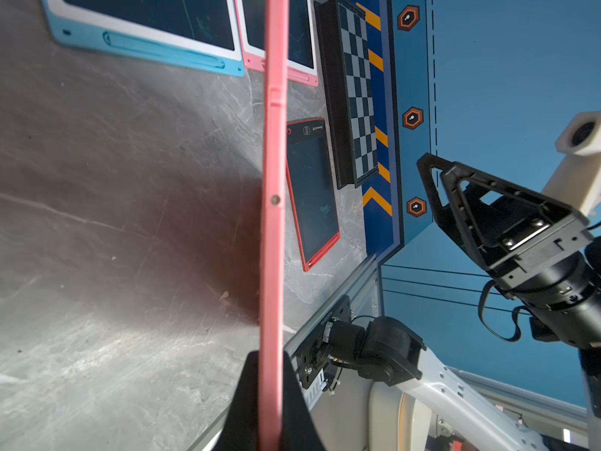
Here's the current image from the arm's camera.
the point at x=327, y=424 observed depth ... 51.4cm.
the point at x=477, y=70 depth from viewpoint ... 54.7cm.
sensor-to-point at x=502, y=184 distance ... 21.9cm.
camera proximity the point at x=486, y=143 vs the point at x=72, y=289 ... The point at x=72, y=289.
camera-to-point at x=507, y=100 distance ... 53.9cm.
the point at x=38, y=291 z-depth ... 14.6cm.
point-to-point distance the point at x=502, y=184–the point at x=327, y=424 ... 50.7cm.
